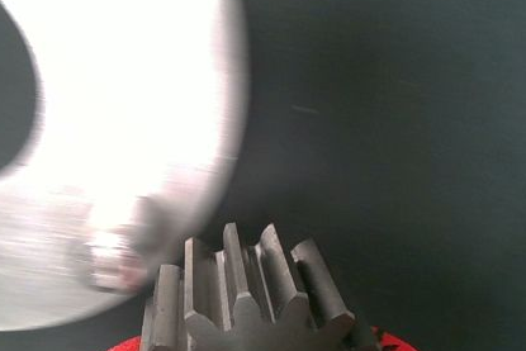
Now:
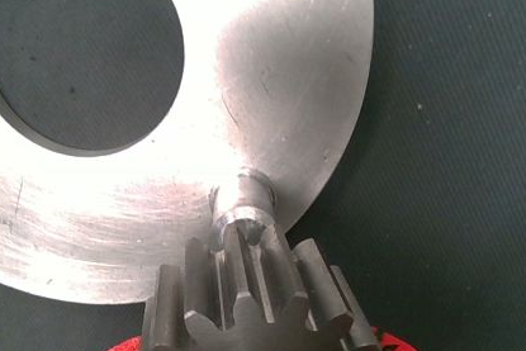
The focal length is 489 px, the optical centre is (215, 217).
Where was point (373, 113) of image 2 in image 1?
[259, 118]
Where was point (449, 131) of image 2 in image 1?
[342, 130]
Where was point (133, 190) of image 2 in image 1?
[18, 216]
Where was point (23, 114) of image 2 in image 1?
out of view
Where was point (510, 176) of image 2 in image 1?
[414, 172]
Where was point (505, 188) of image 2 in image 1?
[410, 185]
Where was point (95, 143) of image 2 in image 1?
out of view
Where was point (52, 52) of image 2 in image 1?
out of view
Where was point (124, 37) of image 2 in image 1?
out of view
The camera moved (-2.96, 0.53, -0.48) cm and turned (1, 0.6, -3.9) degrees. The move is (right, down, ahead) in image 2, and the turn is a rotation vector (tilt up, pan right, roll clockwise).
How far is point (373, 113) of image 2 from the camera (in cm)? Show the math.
Same point in image 1: (259, 118)
Lens distortion: small
Corrected for the turn = (259, 118) rotated by (-1, -0.6, 3.9) degrees = (260, 130)
Disparity in x = 260 − 373 = -113 px
Pixels from centre = 260 − 215 = 45 px
Depth = (focal length × move right − pixels from centre × move ahead) / disparity = (489 × (-2.96) − 45 × (-0.48)) / (-113) = (-1447.44 − (-21.6)) / (-113) = -1425.84 / (-113) = 12.6 cm
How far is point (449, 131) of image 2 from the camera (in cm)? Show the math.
Same point in image 1: (342, 130)
Lens distortion: small
Corrected for the turn = (342, 130) rotated by (-1, -0.6, 3.9) degrees = (342, 148)
Disparity in x = 342 − 449 = -107 px
Pixels from centre = 342 − 215 = 127 px
Depth = (focal length × move right − pixels from centre × move ahead) / disparity = (489 × (-2.96) − 127 × (-0.48)) / (-107) = (-1447.44 − (-60.96)) / (-107) = -1386.48 / (-107) = 13.0 cm
